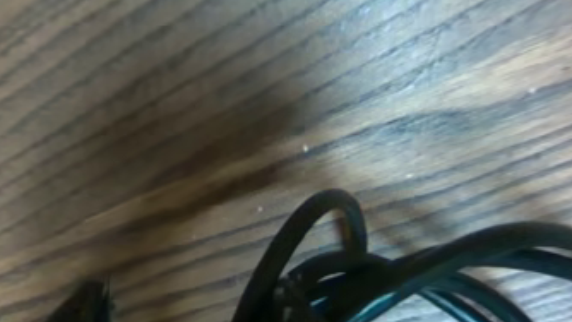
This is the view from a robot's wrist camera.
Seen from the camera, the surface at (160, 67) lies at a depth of 13.7 centimeters.
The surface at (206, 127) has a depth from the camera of 14.0 centimeters.
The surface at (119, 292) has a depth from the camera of 14.9 centimeters.
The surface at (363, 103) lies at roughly 14.0 centimeters from the camera.
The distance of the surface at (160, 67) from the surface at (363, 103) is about 5.1 centimeters.
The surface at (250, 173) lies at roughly 14.3 centimeters from the camera.
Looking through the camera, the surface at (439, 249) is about 13.8 centimeters away.
